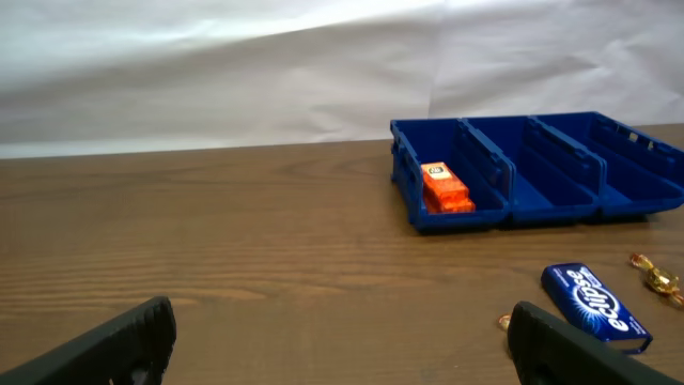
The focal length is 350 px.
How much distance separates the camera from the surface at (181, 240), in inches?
The surface at (181, 240) sits about 15.6 inches away.
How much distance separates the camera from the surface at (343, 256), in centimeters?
Close to 36.7 centimeters.
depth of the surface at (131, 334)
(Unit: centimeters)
8.3 centimeters or so.
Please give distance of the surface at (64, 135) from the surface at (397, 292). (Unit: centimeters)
Straight line: 62.2 centimeters.
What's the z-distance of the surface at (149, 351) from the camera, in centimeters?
It's 8.9 centimeters away.
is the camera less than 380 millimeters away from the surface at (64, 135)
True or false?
False.
